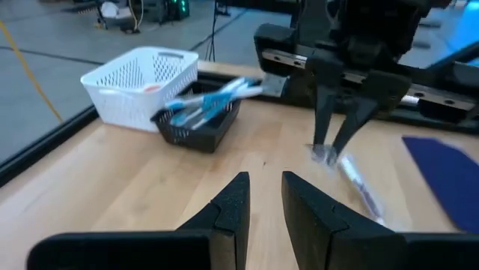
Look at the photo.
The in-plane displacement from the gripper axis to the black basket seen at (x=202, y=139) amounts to 70 mm to the left and 74 mm down.
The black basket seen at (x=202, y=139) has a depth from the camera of 370 mm.
